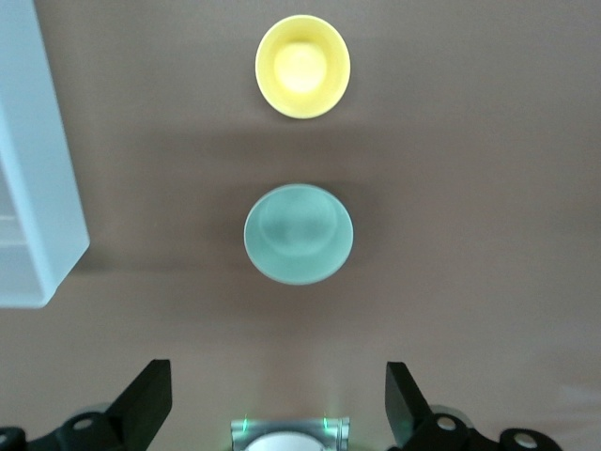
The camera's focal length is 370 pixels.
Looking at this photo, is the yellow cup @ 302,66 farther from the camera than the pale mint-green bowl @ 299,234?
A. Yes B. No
B.
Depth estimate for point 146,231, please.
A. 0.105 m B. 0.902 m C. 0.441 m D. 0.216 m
C.
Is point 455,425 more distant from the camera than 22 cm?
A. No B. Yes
A.
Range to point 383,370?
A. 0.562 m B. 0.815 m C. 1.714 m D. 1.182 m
A.
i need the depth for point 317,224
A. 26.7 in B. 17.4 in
B.
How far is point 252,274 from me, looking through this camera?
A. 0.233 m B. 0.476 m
B.
